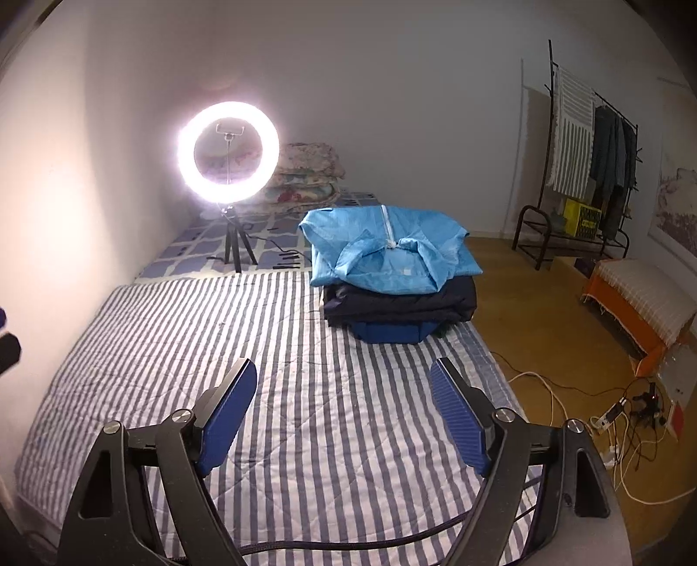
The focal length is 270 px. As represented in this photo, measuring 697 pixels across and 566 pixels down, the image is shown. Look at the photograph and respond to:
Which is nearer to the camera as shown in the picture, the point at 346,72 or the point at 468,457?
the point at 468,457

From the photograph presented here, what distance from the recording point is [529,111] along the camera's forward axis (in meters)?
1.271

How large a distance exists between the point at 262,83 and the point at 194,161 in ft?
3.221

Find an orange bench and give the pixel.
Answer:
(641, 305)

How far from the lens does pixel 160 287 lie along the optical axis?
60.1 centimetres

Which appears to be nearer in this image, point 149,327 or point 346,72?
point 149,327

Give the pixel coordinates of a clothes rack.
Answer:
(545, 161)

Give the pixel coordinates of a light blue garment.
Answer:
(393, 253)

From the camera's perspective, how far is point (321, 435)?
0.295 m

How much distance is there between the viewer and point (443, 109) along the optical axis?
130.4 cm

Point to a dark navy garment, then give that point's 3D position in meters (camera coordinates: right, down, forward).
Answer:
(401, 305), at (0.083, 0.035, 0.416)

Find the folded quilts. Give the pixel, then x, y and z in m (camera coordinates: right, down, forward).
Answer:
(310,174), at (-0.168, -0.480, 1.121)

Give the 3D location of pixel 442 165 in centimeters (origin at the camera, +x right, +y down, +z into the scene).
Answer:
(58.0, -72.9, 148.4)

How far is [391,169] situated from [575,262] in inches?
50.64

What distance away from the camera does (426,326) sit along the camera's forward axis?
443 mm

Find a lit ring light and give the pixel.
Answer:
(229,152)

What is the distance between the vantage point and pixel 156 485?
0.644ft

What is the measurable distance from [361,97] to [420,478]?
5.283 ft

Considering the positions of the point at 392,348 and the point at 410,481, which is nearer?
the point at 410,481

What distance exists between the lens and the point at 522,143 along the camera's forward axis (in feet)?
4.584

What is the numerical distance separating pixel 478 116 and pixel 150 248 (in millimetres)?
1899

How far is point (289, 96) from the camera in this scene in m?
1.192

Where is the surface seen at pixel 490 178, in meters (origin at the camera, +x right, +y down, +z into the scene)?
(0.958, -0.709, 1.537)
